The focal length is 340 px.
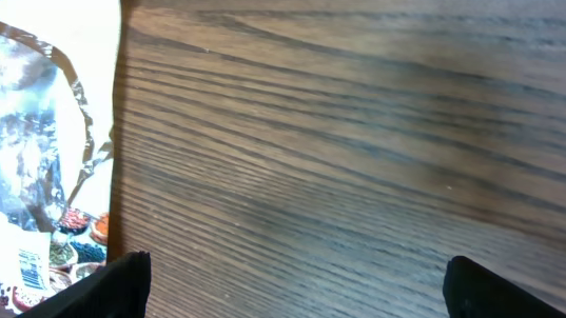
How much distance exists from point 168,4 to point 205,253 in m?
0.113

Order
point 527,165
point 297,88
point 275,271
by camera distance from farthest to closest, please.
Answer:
point 275,271 → point 297,88 → point 527,165

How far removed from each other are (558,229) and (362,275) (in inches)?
2.62

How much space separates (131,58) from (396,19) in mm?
120

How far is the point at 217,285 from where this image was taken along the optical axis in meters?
0.165

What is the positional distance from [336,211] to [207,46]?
0.085 m

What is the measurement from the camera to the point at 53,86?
16.4cm

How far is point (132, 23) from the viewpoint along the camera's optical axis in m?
0.157

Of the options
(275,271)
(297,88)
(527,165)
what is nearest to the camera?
(527,165)

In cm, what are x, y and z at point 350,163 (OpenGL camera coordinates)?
(2.5, -0.2, -12.6)

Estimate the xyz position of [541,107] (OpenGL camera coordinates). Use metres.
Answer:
(0.077, 0.015, -0.097)

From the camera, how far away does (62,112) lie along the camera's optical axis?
0.165 m

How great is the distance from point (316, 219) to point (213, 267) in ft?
0.197

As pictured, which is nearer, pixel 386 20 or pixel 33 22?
pixel 386 20

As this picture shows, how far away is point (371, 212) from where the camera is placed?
126 millimetres

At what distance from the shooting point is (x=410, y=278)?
0.124 meters

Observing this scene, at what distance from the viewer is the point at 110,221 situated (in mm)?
188

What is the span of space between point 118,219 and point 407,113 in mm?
155

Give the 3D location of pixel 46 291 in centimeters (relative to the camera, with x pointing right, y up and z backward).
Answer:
(-12.2, -6.9, -18.5)

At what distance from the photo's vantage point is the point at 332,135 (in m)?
0.126

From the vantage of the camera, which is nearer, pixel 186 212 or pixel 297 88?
pixel 297 88

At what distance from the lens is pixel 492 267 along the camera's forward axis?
0.366 ft

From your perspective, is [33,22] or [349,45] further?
[33,22]
